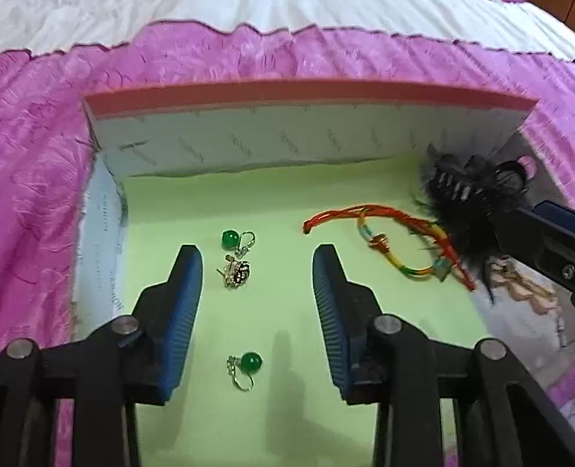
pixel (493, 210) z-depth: 19.3 cm
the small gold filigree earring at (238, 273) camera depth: 18.7 cm
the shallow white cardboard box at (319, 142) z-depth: 19.3 cm
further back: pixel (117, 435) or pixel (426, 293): Pixel (426, 293)
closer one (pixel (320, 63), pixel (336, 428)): Pixel (336, 428)
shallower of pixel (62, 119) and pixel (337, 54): Pixel (62, 119)
